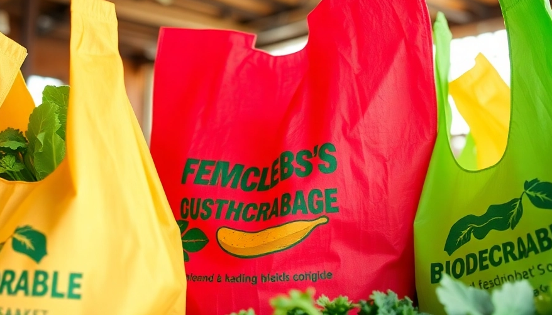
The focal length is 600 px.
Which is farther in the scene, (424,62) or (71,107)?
(424,62)

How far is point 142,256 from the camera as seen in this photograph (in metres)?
0.59

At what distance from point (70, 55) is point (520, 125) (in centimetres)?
50

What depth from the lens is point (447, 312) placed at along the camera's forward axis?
473 millimetres

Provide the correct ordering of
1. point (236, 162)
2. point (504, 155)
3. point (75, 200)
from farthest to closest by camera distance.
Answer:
point (236, 162)
point (504, 155)
point (75, 200)

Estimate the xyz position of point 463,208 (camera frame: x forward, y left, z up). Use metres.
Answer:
(0.74, -0.23, -0.06)

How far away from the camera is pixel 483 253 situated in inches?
27.5

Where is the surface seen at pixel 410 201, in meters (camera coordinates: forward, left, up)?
(0.80, -0.18, -0.06)

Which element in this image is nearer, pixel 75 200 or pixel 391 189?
pixel 75 200

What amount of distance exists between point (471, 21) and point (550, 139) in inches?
212

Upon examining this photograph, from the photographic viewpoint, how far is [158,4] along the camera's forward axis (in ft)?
17.6

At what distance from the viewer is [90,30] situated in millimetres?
650

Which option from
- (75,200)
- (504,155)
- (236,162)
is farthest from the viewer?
(236,162)

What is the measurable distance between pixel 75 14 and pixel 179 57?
0.94 ft

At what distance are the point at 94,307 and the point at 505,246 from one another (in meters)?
0.44

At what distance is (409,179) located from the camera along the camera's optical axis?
31.5 inches

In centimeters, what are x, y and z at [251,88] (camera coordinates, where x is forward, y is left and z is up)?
(89, 4, 10)

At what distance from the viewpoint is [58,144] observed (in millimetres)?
725

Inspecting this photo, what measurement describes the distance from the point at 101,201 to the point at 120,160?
5 centimetres

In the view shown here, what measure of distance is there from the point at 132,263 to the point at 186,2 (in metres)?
5.20

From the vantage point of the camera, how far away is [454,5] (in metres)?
5.58

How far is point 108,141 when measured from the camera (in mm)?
618
